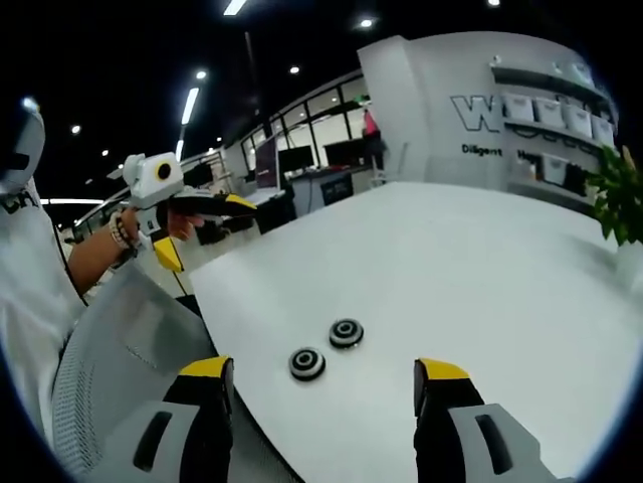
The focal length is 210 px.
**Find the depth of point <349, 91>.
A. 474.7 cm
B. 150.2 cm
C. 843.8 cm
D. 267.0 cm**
D

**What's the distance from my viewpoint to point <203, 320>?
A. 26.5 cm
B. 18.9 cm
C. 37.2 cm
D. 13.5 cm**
C

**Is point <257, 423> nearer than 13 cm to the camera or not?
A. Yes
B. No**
B

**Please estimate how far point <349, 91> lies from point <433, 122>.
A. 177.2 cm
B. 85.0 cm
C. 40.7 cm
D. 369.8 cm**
A

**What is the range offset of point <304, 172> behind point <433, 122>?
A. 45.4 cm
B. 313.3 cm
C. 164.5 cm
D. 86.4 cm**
D

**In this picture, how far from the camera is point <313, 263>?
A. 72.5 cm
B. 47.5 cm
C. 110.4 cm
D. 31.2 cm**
B

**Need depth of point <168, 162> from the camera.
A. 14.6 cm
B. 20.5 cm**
B

